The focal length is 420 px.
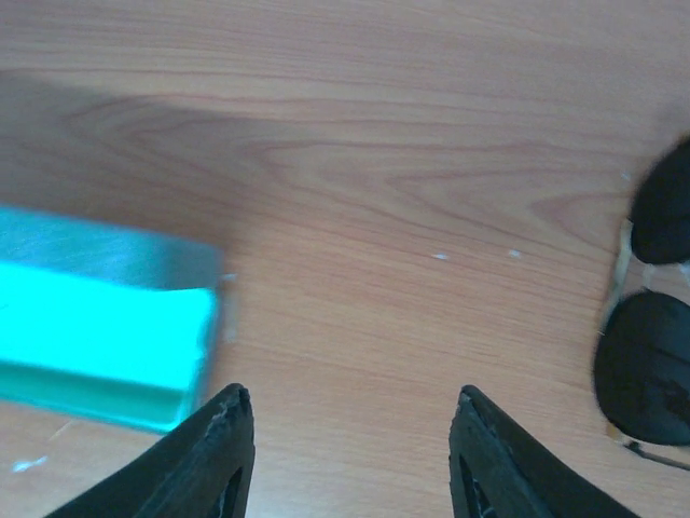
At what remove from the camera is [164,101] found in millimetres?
212

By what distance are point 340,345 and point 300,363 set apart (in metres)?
0.02

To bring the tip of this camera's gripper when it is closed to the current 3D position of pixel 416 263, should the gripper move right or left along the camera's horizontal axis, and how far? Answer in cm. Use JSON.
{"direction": "right", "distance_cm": 3.3}

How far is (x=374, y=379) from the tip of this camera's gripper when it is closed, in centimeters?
10.5

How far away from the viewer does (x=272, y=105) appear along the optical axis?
212 mm

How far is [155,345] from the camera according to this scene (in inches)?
7.78

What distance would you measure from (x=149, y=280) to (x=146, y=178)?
0.05 metres

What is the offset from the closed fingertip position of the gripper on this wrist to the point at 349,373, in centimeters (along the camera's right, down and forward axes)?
(0.1, 2.2, 10.2)

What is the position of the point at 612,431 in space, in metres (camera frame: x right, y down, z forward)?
(0.124, 0.080, 0.193)

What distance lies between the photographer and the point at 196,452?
6.6 centimetres

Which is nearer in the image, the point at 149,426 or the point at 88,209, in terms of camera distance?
the point at 149,426

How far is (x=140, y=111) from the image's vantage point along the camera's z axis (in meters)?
0.21

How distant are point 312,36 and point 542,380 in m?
0.20

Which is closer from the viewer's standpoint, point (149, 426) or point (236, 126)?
point (149, 426)

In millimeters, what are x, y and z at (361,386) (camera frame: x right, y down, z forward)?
(8, 60, 197)

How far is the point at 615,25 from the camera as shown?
215mm

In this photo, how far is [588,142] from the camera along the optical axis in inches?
8.20

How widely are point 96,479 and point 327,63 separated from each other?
0.751 feet

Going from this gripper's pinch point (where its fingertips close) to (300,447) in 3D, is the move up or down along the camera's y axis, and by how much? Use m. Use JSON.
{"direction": "down", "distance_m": 0.055}

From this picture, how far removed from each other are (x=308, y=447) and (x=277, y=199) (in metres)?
0.12

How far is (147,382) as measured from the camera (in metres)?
0.20

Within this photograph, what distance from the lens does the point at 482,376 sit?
0.20m

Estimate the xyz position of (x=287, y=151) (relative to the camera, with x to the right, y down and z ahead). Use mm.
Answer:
(-28, -52, 209)

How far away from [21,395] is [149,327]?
62 mm
